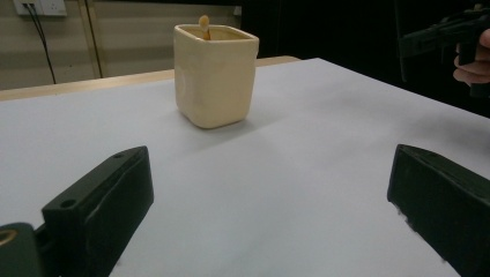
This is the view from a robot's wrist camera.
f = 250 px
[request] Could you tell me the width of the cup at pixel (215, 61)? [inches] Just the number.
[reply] 3.9
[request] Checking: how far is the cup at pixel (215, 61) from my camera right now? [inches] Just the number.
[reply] 10.4
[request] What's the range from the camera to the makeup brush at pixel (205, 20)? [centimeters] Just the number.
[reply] 23.5
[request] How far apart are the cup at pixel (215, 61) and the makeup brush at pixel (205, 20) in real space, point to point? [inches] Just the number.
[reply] 1.7
